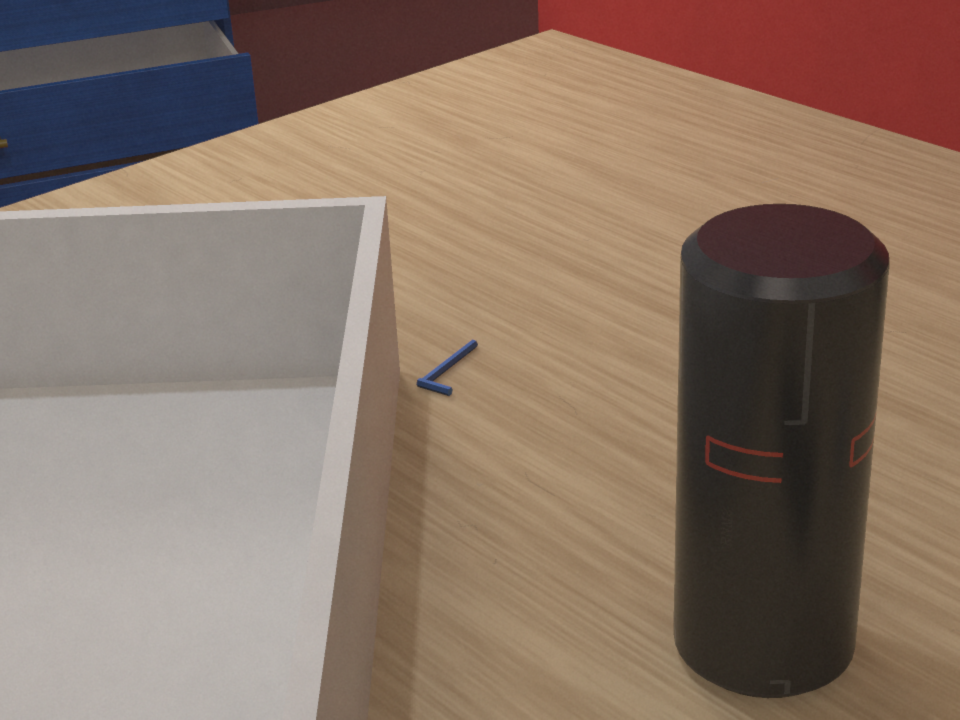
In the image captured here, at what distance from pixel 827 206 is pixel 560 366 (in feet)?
0.632

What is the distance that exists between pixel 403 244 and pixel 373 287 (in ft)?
0.678

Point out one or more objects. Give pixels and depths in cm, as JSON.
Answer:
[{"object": "hex key", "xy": [443, 368], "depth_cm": 62.9}]

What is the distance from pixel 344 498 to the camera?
0.424 metres

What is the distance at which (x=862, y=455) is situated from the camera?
1.395 ft

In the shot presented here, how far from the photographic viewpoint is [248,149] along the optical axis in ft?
2.778

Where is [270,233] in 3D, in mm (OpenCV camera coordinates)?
(-78, -47, 596)

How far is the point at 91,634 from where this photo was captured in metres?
0.493

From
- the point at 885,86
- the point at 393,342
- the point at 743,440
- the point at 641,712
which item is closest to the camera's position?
the point at 743,440

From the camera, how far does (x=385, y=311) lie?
57.4 cm

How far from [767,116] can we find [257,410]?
374 millimetres

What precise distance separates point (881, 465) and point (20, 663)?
0.964ft

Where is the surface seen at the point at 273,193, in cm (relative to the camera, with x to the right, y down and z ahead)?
(-10.2, -8.2, 79.4)

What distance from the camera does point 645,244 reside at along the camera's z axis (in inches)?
28.52

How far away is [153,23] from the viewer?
2.294m

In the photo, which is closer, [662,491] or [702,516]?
[702,516]

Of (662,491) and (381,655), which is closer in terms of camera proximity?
(381,655)

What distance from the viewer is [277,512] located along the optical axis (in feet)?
1.793
